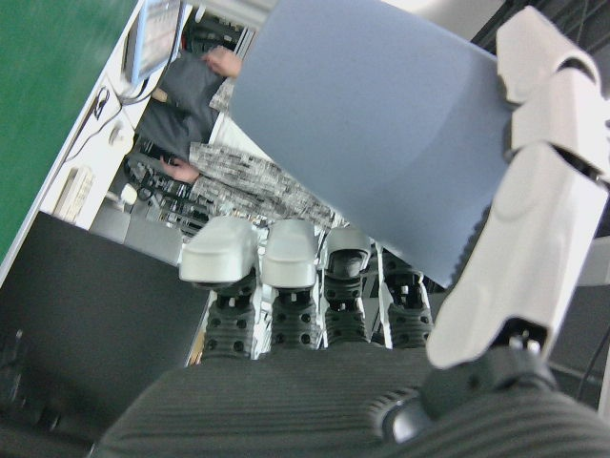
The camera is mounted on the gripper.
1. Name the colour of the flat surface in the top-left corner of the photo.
Green
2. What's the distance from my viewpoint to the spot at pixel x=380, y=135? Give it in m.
0.113
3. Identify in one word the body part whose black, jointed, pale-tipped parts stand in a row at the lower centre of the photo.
Fingers
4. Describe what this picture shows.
A robotic hand with white and black fingers is next to a flat blue-grey object, with a seated person in patterned trousers in the blurry background.
